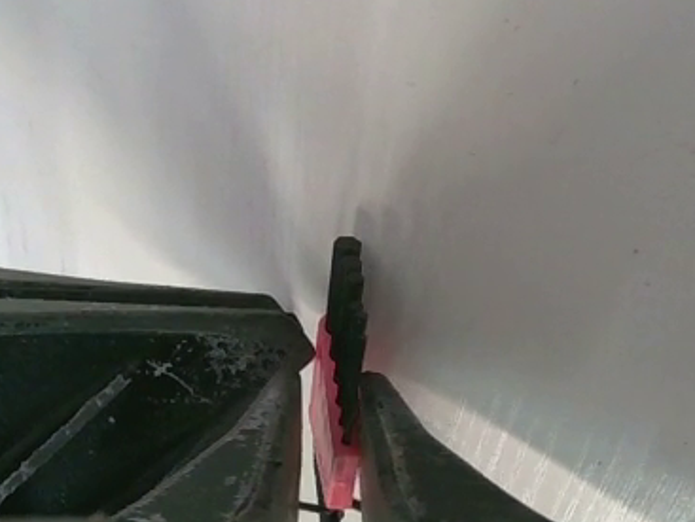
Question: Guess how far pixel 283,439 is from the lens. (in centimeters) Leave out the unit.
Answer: 10.2

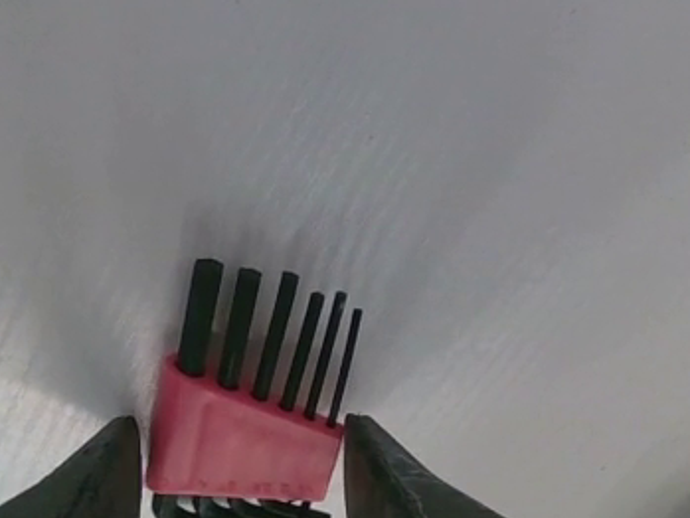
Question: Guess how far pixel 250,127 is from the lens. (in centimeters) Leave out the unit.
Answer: 12.5

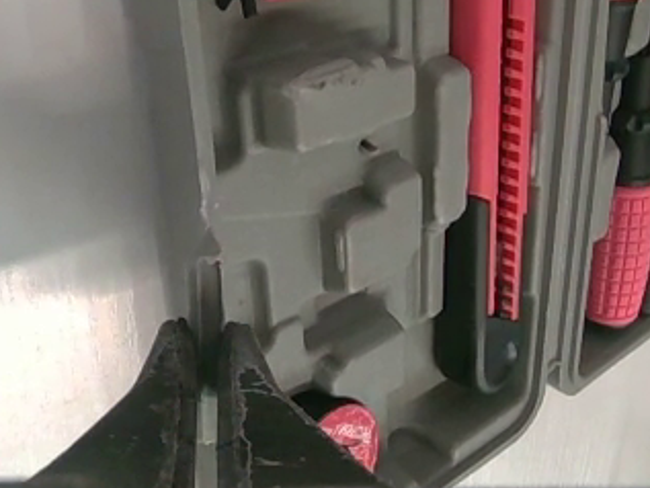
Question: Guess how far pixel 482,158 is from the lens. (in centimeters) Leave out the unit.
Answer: 21.5

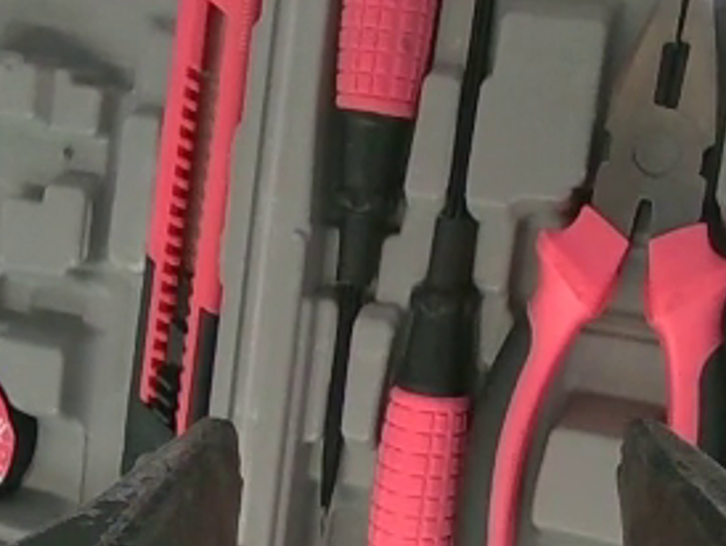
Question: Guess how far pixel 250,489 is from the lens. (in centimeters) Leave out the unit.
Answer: 26.2

